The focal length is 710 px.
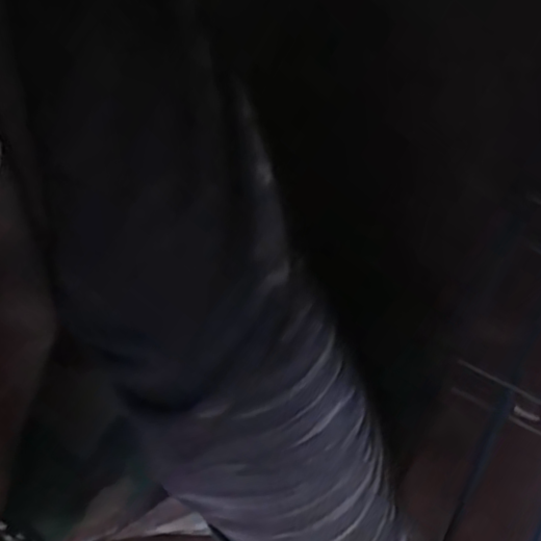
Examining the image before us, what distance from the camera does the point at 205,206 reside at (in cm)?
27.1

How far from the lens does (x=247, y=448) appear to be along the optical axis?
0.32m

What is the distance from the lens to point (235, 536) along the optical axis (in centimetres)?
36.3

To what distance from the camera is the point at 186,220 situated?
0.27 m

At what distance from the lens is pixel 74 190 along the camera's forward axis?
26.0cm

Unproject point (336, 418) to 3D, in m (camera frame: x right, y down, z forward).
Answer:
(0.031, 0.069, 0.322)

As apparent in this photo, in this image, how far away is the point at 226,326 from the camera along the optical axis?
29.5cm

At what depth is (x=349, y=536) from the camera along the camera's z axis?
0.34 meters

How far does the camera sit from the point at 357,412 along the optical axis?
1.080ft

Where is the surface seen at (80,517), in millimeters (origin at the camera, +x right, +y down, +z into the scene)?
(-115, 151, 428)

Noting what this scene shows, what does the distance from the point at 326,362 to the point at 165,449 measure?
9.3 cm

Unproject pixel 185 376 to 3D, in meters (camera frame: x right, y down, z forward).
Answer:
(-0.035, 0.045, 0.298)

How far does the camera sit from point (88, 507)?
42.2 centimetres
